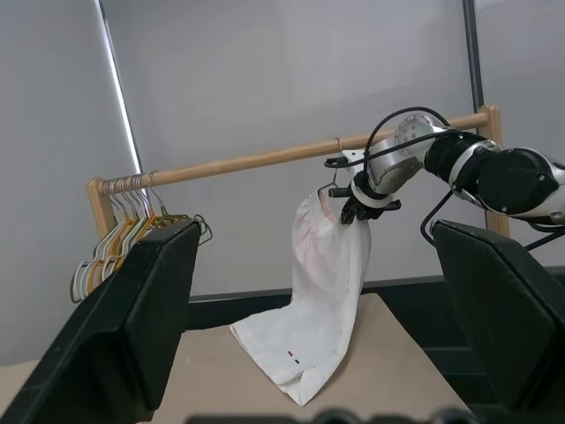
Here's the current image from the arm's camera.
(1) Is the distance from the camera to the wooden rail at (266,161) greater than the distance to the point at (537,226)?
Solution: Yes
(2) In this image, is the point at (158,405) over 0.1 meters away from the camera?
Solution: No
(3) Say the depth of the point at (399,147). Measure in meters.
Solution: 0.440 meters
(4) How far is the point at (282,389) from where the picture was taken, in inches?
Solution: 17.8 inches
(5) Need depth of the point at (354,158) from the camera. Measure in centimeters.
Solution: 52.2 centimeters
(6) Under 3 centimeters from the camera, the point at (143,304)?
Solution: No
